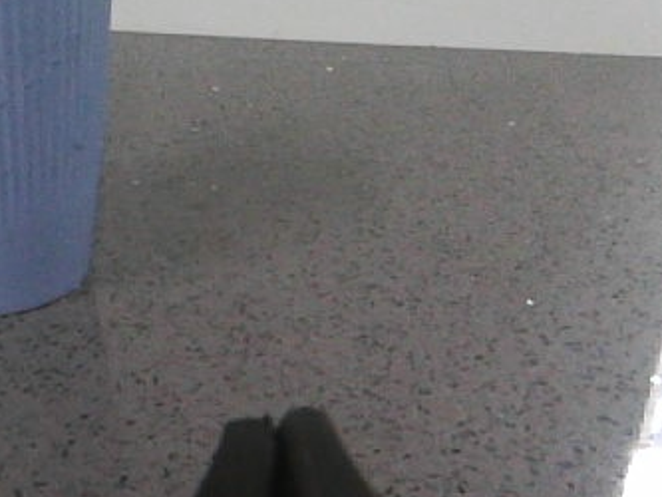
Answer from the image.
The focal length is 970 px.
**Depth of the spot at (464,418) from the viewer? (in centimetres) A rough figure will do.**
That's 25 cm.

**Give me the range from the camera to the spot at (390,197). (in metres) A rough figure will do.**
The camera is 0.37 m from the spot at (390,197).

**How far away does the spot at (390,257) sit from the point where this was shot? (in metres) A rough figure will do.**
Roughly 0.33 m.

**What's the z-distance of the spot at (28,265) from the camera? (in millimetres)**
Depth: 273 mm.

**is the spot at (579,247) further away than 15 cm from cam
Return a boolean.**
true

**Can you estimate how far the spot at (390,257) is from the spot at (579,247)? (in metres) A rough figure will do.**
It comes to 0.07 m.

